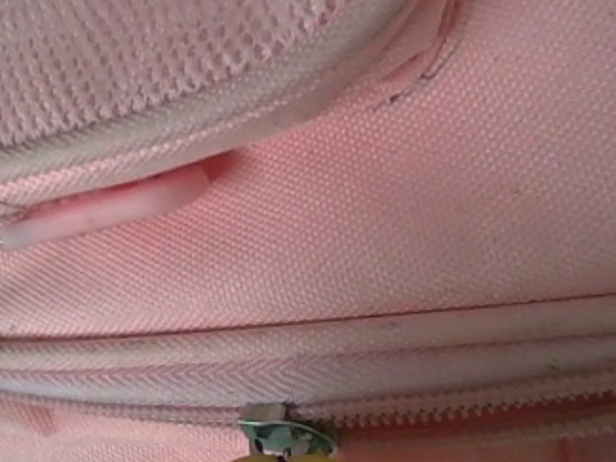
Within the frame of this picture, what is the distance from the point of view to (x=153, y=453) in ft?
0.39

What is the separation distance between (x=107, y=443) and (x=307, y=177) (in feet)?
0.19

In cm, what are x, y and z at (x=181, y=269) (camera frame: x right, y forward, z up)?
(-1.8, 10.3, -0.5)

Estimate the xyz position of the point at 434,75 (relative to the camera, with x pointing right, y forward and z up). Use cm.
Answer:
(1.6, 9.2, 1.9)

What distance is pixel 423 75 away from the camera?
0.303 feet

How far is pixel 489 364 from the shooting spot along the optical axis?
9.4 cm

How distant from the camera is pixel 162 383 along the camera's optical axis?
4.11 inches

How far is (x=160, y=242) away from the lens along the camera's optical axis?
103mm

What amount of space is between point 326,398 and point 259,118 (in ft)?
0.13

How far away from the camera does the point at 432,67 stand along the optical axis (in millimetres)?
92

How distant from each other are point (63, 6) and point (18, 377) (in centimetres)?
5.5

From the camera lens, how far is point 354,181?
0.10 meters

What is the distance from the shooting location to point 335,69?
0.08 meters

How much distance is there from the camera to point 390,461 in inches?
4.07

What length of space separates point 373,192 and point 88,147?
3.6cm

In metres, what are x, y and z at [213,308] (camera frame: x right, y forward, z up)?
(-0.013, 0.103, -0.011)

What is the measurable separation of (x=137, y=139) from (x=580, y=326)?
5.8 centimetres
